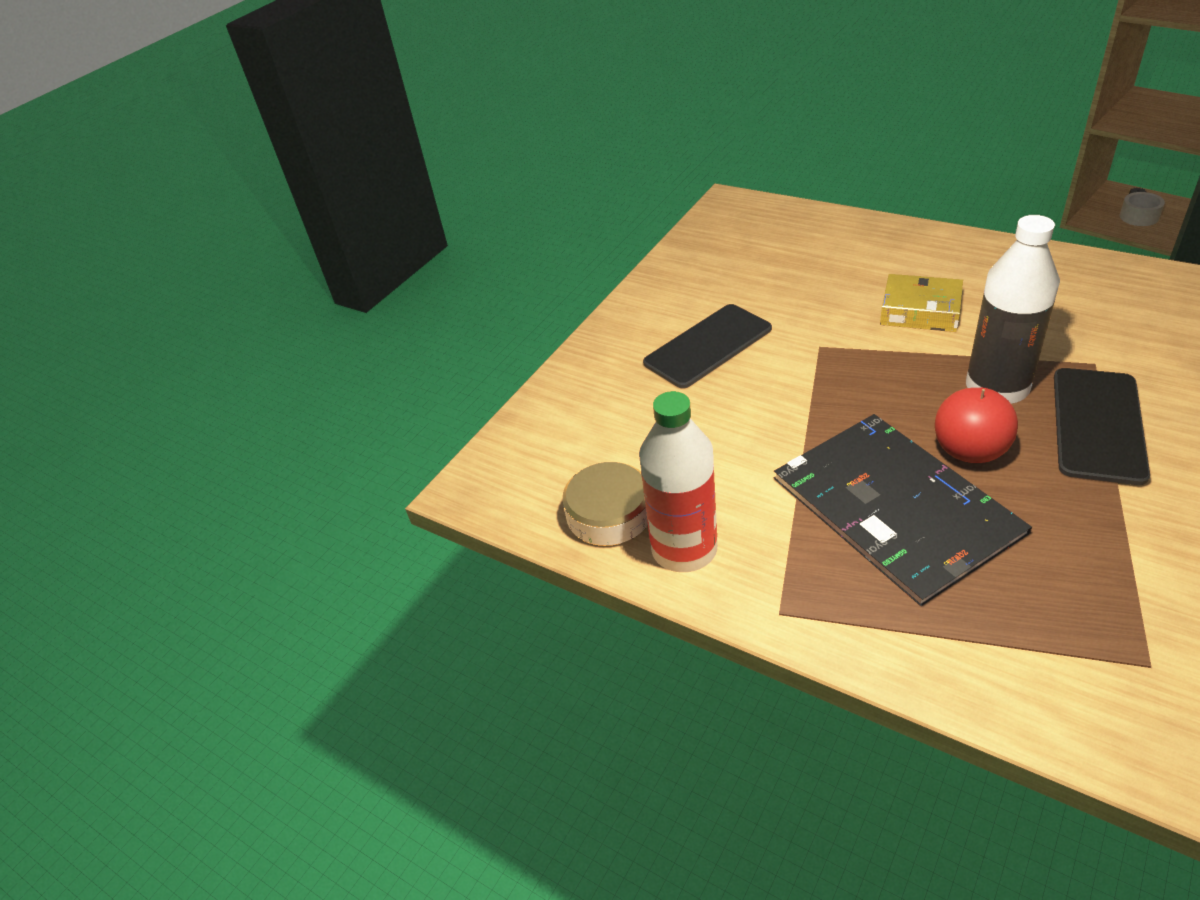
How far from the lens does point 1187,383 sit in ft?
2.99

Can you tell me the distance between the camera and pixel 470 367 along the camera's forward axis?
2330 mm

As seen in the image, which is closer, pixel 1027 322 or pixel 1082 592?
pixel 1082 592

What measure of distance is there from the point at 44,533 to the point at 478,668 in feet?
3.79

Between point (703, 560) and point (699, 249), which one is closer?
point (703, 560)

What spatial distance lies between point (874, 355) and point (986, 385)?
0.13 meters

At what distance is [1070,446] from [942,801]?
30.19 inches

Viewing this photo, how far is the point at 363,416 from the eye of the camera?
2.24 metres

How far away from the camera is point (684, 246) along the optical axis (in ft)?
3.98

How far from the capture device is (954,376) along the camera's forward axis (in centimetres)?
95.7

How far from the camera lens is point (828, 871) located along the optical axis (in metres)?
1.33

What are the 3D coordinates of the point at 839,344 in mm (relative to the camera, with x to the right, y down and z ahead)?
(273, -120, 1023)

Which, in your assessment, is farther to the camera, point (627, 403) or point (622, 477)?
point (627, 403)

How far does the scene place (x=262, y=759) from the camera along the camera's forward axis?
62.30 inches

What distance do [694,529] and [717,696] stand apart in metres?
0.87

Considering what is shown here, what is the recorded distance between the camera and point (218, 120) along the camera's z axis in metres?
3.79

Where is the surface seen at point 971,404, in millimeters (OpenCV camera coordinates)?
(343, -42, 829)
